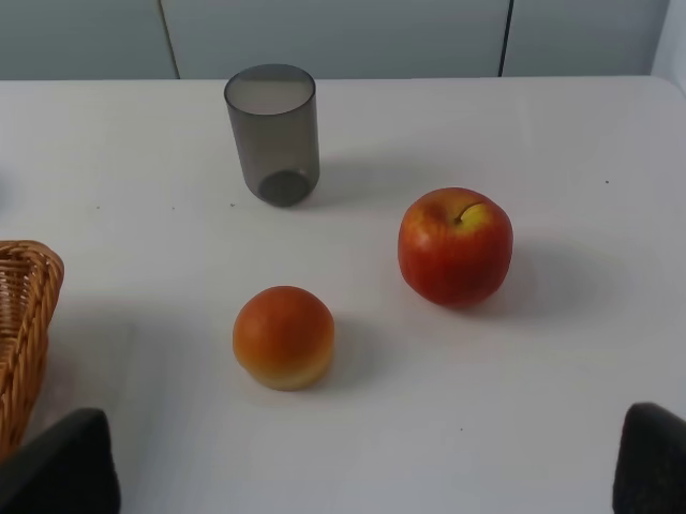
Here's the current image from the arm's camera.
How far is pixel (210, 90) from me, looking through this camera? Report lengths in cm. 68.9 cm.
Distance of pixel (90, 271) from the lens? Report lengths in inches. 20.4 in.
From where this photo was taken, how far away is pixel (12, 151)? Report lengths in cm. 62.1 cm.
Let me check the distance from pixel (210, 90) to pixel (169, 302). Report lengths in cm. 28.5 cm.
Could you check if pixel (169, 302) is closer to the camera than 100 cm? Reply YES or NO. YES.
